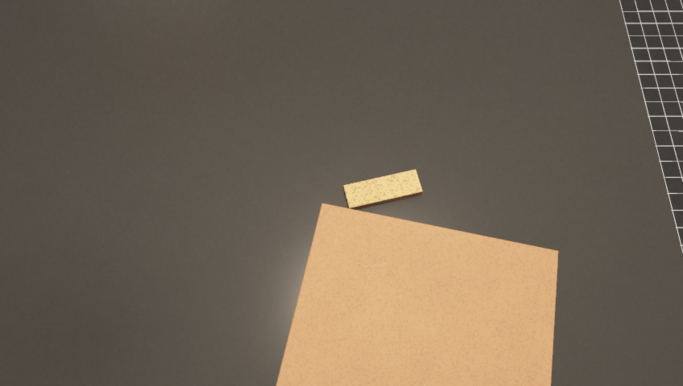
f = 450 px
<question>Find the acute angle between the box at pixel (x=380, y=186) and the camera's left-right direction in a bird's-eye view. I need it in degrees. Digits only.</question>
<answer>13</answer>
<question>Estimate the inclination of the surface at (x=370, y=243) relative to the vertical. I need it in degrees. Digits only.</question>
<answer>90</answer>
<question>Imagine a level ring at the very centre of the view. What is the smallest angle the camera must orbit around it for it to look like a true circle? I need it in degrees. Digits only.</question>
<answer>21</answer>
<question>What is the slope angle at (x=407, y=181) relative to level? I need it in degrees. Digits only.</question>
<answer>0</answer>
